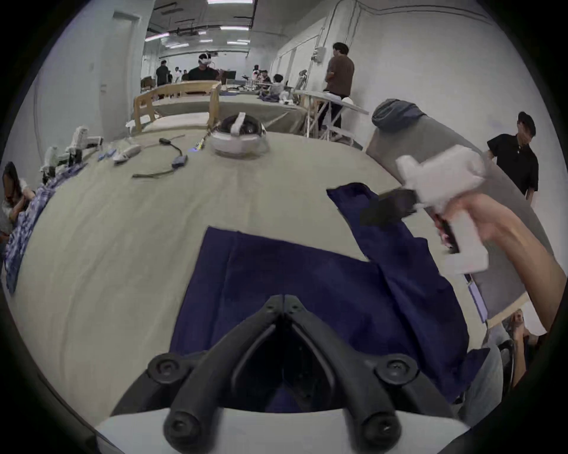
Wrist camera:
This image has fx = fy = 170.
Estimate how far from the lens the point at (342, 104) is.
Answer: ~92.8 centimeters
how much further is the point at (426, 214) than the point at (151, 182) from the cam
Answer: ~21.1 centimeters
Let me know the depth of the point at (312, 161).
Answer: ~57.5 centimeters
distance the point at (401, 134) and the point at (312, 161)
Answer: ~55.2 centimeters
